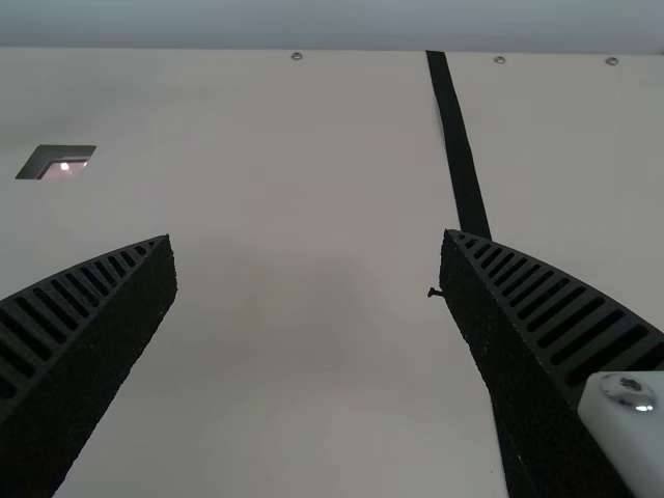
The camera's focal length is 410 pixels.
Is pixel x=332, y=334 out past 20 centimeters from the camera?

Yes.

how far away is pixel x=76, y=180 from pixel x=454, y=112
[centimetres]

39.7

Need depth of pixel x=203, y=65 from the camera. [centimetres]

51.3

